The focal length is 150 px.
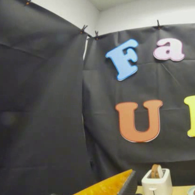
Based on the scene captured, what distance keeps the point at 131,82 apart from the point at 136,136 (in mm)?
433

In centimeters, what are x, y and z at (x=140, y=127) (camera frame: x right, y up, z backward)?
(27.2, -22.1, -95.0)

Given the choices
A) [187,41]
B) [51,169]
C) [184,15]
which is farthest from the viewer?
[184,15]

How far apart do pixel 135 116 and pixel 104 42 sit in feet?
2.686

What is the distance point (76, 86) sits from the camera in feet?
3.804

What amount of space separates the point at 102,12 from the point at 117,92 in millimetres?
1637

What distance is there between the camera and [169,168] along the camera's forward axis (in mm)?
776

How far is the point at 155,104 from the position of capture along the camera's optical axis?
948 millimetres

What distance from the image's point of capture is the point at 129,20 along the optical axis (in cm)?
160.1

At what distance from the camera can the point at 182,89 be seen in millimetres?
895

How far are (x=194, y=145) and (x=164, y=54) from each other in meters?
0.778

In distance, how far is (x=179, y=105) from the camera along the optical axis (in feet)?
2.858

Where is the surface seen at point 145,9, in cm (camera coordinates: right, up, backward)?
(40.8, 121.5, -152.9)

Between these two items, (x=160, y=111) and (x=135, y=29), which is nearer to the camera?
(x=160, y=111)

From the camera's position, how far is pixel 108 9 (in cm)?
193.0

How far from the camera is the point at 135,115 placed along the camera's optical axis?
99.2 cm
